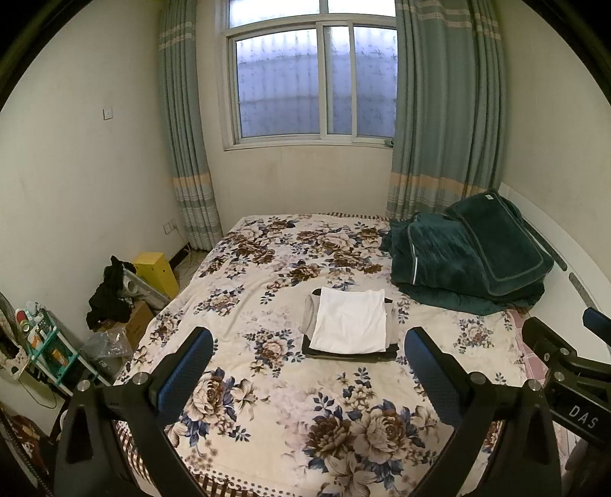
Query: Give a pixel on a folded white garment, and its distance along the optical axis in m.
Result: (349, 320), 0.7 meters
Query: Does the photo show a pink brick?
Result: No
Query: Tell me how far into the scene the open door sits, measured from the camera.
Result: Not in frame
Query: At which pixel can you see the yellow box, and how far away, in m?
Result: (155, 270), 1.4 meters
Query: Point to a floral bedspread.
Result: (267, 413)
